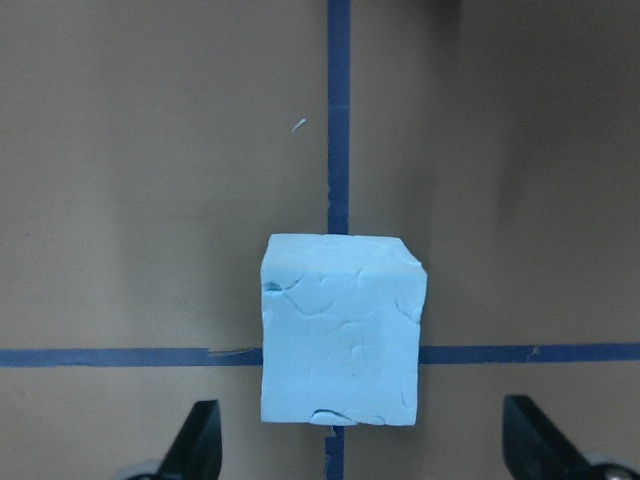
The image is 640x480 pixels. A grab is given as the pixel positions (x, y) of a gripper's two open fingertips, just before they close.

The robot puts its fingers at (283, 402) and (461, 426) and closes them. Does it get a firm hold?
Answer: No

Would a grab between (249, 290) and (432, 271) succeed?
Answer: Yes

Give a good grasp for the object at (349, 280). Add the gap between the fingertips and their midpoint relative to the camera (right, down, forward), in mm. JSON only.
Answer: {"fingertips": [[242, 316], [429, 320]], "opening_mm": 79, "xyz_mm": [6, 32, 196]}

